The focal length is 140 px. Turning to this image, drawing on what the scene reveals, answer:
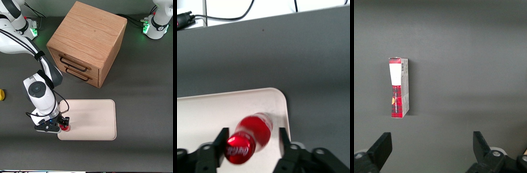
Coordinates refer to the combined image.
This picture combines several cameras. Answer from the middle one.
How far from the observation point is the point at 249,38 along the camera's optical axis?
33.9cm

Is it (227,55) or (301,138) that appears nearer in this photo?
(301,138)

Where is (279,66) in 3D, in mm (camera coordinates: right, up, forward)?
(38, 45, 321)

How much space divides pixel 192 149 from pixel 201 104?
10.3 centimetres

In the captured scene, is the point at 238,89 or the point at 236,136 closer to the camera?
the point at 236,136

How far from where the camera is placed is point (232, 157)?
12.0cm

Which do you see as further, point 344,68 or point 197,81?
point 197,81

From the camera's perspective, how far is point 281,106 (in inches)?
12.04

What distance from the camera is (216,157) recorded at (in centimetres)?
10.4

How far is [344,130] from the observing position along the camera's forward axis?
28.8 cm

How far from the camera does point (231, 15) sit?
14.09 inches

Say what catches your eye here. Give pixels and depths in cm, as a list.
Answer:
- tray [187,112]: 32.4 cm
- bottle [255,131]: 16.2 cm

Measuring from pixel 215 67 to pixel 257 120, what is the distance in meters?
0.208

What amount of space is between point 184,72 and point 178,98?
0.068 metres

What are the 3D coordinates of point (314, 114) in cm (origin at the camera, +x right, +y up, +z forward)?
(10.9, -6.0, 29.8)

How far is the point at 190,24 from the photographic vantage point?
364 mm

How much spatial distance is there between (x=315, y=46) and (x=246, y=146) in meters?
0.280

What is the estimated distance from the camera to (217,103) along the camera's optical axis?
0.321 meters
